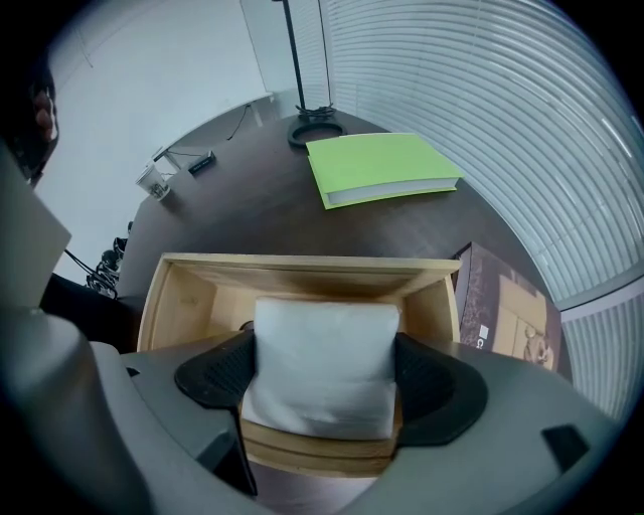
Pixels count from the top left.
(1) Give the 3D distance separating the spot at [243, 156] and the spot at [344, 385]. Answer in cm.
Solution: 45 centimeters
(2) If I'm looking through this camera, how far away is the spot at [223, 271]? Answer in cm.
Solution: 11 centimeters
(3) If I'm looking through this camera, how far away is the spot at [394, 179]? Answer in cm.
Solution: 19 centimeters
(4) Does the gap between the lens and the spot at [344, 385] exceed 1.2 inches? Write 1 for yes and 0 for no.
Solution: 1
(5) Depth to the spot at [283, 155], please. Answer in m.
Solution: 0.28 meters
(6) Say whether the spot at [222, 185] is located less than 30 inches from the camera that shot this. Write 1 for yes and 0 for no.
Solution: 1
